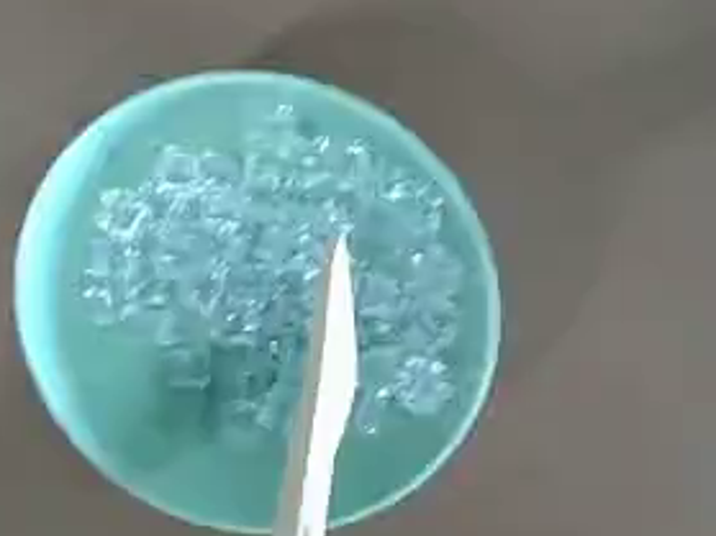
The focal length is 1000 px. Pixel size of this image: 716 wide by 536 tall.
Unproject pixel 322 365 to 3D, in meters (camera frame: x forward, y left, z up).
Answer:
(0.191, 0.007, -0.019)

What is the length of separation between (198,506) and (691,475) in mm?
254

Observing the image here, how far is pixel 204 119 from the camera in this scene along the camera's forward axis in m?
0.421

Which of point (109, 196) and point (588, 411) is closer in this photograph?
point (109, 196)

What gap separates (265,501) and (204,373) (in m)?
0.076

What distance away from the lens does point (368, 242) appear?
44.9 cm

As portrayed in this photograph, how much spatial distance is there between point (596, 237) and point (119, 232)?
225 mm

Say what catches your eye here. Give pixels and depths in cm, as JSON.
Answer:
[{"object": "spoon", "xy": [309, 406], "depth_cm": 18.1}]

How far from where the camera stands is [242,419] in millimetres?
478

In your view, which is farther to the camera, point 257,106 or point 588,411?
point 588,411

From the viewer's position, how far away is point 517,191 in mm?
476

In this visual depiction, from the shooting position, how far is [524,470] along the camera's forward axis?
0.521 metres

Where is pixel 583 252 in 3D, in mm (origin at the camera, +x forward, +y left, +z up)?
(482, -109, 8)

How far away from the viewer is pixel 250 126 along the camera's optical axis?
429 millimetres

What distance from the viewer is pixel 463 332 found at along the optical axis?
0.419 meters

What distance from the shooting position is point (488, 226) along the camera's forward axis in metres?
0.481

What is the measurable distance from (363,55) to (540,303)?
0.149 m

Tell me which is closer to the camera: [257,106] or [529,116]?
[257,106]
